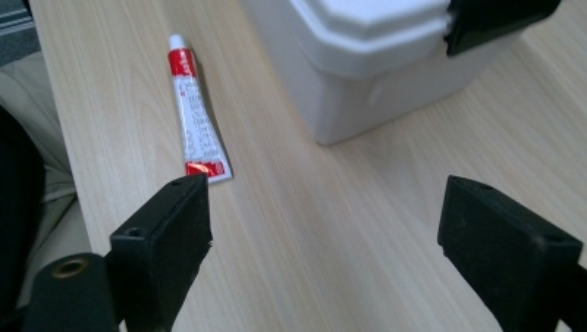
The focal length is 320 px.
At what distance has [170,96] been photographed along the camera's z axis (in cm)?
27.6

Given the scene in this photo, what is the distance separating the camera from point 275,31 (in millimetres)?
230

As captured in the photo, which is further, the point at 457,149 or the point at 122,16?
the point at 122,16

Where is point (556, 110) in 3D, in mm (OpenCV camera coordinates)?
(237, -50, 285)

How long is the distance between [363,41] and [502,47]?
6.17 inches

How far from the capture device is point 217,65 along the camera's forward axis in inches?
11.34

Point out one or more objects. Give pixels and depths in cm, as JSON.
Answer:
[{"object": "tube", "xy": [195, 115], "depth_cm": 25.3}]

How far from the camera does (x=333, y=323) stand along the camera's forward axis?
0.22m

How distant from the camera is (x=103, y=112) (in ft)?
0.88

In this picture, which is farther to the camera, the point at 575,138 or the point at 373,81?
the point at 575,138

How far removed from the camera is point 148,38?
0.29 meters

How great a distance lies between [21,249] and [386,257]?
0.32 m

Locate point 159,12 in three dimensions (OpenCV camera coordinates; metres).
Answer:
(-0.129, -0.147, 0.305)

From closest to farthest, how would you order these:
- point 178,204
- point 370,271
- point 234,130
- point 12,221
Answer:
1. point 178,204
2. point 370,271
3. point 234,130
4. point 12,221

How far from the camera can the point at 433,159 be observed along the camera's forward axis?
26.5cm

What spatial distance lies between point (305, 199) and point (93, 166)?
171 millimetres

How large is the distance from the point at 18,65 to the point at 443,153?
47.5cm

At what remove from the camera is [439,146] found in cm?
26.9
